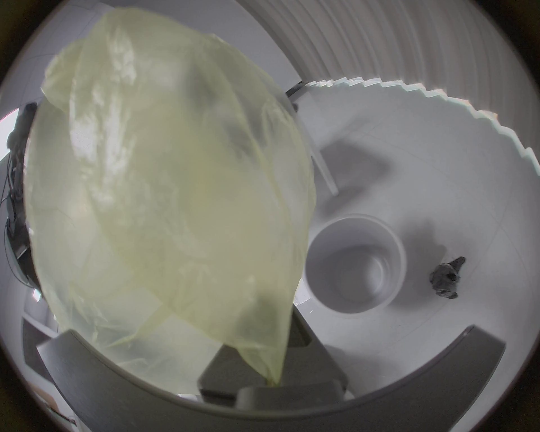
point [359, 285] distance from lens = 41.3 cm
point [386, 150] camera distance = 56.5 cm
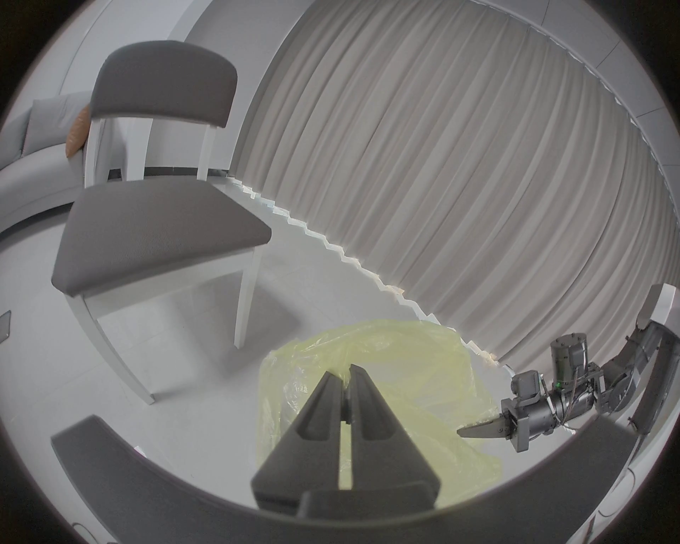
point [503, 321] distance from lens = 106.3 cm
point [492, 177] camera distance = 87.6 cm
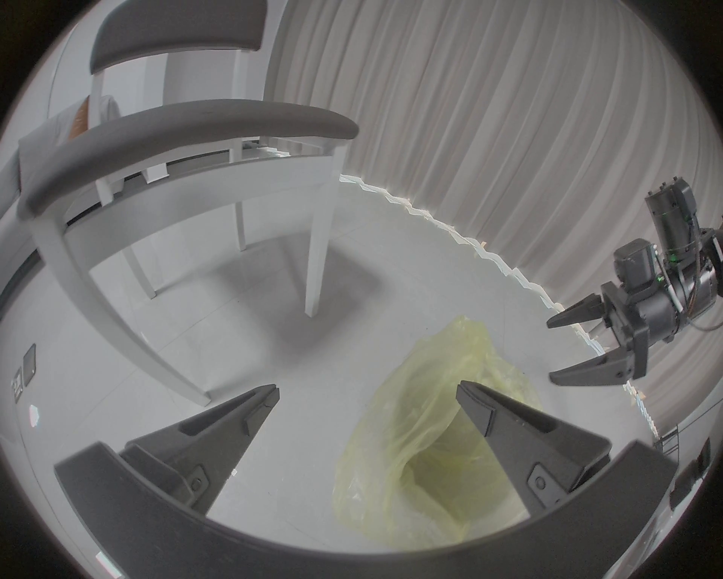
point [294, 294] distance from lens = 54.8 cm
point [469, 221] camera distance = 109.7 cm
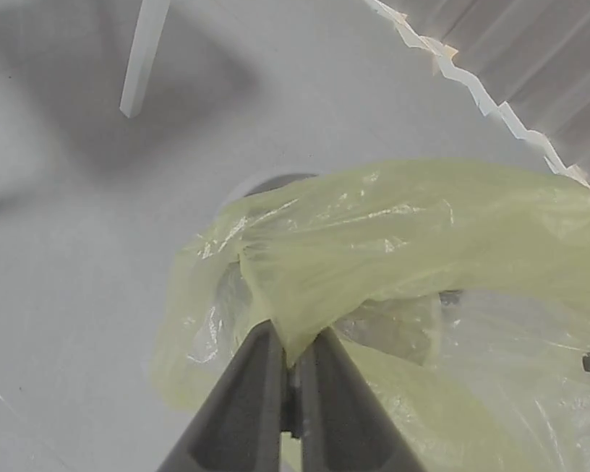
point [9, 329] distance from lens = 36.8 cm
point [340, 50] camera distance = 92.5 cm
